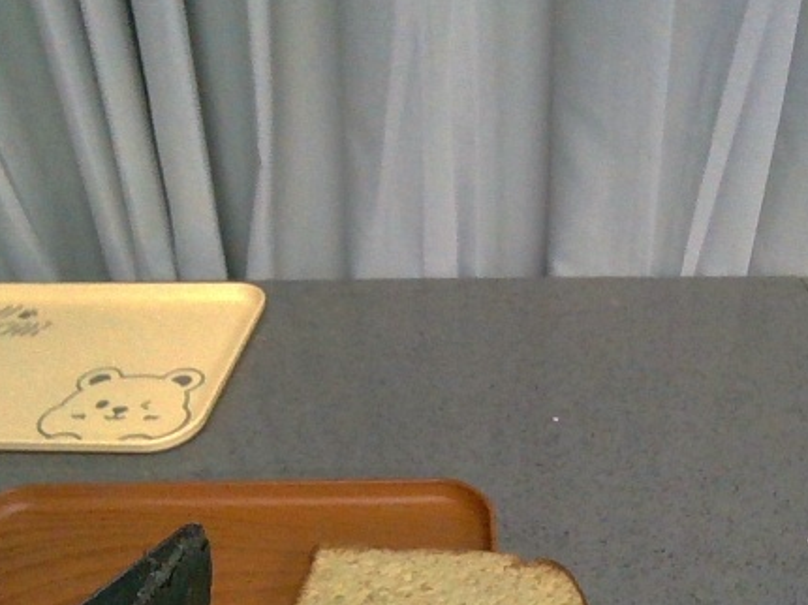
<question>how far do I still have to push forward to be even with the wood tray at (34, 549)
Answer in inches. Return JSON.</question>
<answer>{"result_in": 9.4}</answer>
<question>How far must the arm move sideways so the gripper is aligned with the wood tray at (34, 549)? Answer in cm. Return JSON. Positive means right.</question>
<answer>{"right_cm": -24.9}</answer>
